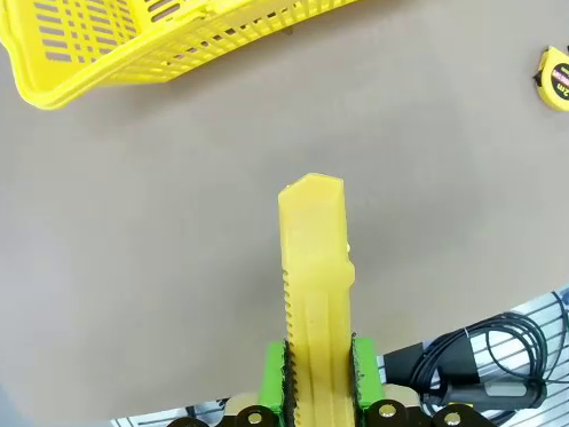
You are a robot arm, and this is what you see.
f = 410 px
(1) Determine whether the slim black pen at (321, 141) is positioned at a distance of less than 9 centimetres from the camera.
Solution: This image doesn't seem to have a slim black pen in it.
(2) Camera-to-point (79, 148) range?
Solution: approximately 43.5 centimetres
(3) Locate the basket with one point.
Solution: (170, 20)
